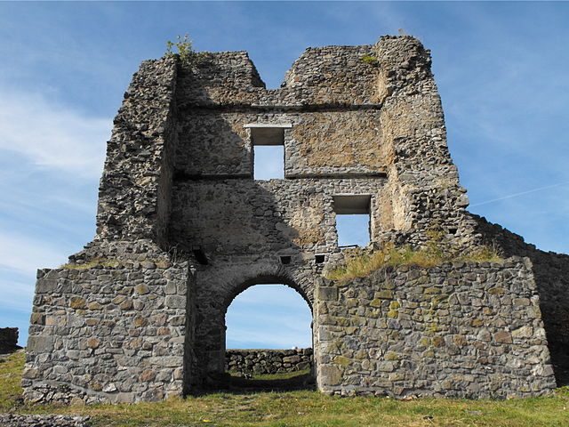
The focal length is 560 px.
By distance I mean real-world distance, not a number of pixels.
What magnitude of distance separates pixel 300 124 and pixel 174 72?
3.35 meters

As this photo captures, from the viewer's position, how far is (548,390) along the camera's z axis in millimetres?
9227

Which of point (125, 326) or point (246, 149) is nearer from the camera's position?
point (125, 326)

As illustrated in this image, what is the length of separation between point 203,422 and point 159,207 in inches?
218

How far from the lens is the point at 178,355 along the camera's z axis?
9.47 m

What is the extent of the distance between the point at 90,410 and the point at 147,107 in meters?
6.89

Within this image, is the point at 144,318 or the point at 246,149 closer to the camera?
the point at 144,318

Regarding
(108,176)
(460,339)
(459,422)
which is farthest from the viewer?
(108,176)

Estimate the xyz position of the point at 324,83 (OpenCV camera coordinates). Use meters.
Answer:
(1.01, -3.34, 14.44)

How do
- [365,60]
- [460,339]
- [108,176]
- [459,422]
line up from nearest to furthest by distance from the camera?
[459,422], [460,339], [108,176], [365,60]

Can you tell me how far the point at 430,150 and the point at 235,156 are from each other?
4.62 metres

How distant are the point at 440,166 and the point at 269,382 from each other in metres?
6.73

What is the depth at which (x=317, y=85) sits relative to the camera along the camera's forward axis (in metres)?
14.4

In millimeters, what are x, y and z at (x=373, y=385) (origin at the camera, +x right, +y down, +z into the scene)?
(1462, 2815, 9219)

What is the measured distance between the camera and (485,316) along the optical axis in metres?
9.73

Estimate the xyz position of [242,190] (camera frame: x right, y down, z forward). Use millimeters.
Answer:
(-1006, -540, 13422)

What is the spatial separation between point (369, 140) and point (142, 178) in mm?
5568

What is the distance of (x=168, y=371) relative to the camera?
9.38 m

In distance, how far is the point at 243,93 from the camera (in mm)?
14336

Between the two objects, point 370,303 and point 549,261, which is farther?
point 549,261

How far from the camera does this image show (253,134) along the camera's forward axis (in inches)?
561

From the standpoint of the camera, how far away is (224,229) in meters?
13.1

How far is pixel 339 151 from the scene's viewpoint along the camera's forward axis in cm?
1377
